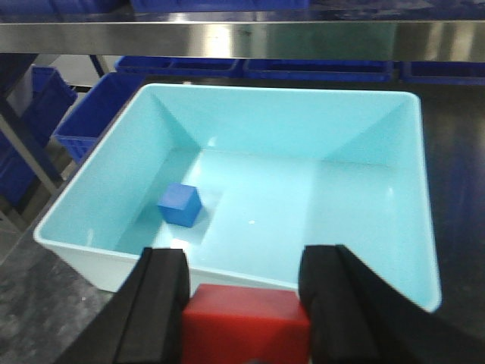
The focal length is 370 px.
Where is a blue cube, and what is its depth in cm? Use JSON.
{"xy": [179, 204], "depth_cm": 40.8}
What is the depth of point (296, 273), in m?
0.373
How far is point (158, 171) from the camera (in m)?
0.501
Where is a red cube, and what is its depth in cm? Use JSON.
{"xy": [247, 323], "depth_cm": 9.4}
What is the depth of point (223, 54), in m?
0.599
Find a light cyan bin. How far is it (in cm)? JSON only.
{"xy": [76, 246], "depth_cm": 30.6}
